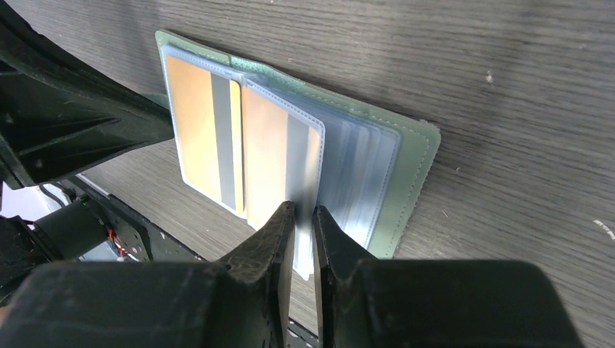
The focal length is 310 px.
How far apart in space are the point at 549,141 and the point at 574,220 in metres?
0.030

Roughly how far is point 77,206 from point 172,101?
0.291 m

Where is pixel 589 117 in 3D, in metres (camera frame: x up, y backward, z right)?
(0.017, -0.088, 0.080)

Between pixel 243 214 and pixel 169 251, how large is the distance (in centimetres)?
19.7

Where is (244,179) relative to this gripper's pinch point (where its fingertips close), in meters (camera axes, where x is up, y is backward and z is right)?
(0.014, -0.028, -0.034)

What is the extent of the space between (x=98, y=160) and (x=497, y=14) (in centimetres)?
20.4

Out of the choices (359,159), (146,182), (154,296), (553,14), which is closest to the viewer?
(154,296)

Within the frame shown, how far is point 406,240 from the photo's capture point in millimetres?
147

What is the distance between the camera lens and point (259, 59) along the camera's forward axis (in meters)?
0.145

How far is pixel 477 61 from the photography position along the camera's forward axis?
0.319 ft

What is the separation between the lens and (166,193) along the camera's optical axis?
27.6cm

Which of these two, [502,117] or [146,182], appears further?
[146,182]

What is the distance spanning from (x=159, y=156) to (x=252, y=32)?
15.2cm

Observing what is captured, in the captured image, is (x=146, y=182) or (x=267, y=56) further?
(x=146, y=182)

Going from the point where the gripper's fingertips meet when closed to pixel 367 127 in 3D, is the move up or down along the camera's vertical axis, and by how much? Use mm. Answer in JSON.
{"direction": "up", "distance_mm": 36}

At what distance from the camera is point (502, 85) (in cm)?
9.6

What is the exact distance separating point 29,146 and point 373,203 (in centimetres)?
16.8

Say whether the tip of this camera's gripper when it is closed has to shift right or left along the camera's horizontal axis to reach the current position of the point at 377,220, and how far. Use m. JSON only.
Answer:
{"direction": "right", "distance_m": 0.035}

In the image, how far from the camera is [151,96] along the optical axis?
0.661 feet

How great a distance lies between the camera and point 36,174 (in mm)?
162

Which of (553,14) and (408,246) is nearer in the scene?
(553,14)

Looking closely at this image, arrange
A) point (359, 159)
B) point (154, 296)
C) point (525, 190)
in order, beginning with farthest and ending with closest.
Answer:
1. point (359, 159)
2. point (525, 190)
3. point (154, 296)

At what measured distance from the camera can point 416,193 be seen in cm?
13.0

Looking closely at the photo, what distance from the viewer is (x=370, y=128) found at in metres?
0.125

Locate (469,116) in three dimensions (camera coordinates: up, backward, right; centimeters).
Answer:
(2.0, -10.6, 5.4)

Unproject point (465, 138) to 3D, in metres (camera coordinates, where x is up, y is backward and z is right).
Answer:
(0.013, -0.110, 0.055)

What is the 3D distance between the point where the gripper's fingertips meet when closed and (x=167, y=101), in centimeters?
12.0
